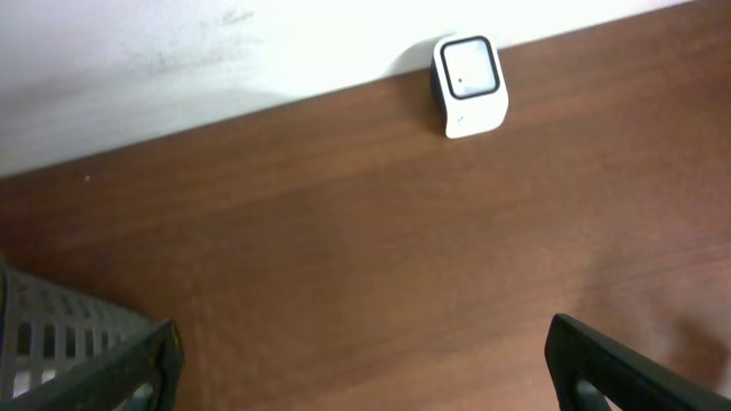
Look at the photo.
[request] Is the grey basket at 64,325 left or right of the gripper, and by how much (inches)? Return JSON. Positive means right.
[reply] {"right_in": -10.3}
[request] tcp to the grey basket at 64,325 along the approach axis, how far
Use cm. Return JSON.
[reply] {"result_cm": 16.9}
